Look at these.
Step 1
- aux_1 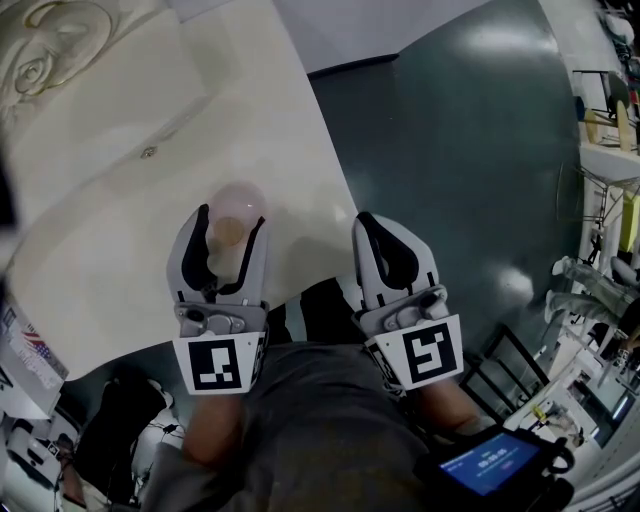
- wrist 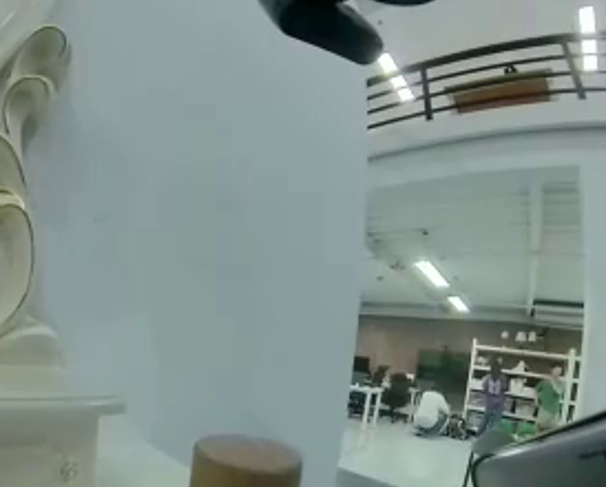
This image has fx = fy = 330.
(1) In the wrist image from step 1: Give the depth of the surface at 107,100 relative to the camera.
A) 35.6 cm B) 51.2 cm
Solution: A
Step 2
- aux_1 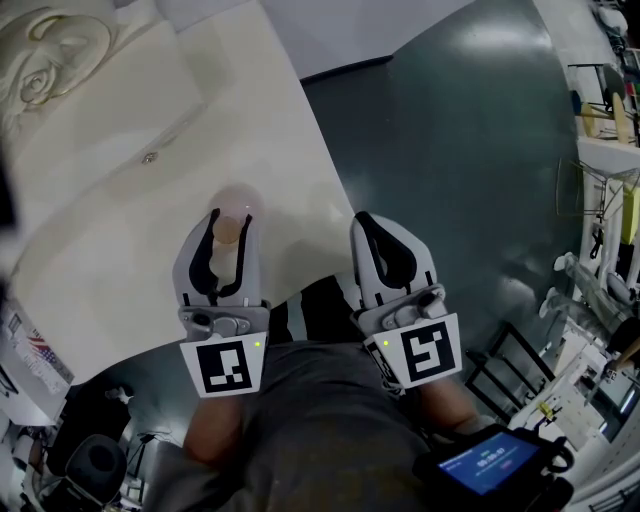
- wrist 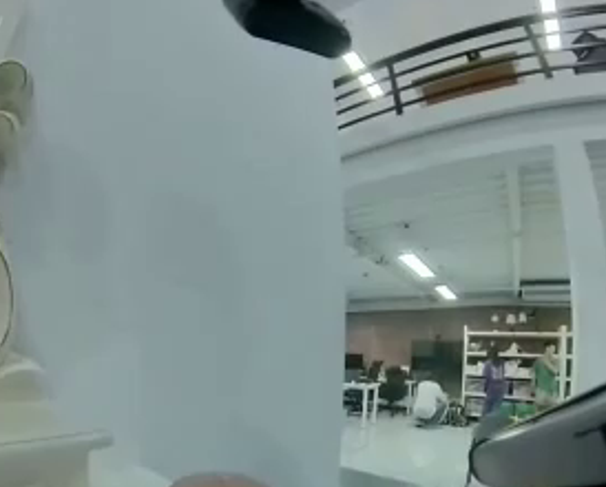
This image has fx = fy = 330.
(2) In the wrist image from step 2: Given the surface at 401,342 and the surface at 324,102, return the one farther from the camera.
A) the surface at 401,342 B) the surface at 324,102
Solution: A
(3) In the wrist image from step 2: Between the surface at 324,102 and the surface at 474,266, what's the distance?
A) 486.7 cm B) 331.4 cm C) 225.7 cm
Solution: A
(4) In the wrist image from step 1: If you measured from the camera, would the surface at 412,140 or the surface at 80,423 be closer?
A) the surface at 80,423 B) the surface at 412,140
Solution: A
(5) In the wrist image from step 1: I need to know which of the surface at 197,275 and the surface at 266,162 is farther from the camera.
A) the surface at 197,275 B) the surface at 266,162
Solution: B
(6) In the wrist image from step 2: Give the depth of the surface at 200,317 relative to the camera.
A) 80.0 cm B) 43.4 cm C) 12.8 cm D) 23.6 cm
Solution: B
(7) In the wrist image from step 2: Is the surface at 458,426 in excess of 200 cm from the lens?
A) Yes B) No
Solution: A
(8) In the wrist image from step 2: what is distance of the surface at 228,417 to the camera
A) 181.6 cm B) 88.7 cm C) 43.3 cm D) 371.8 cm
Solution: C
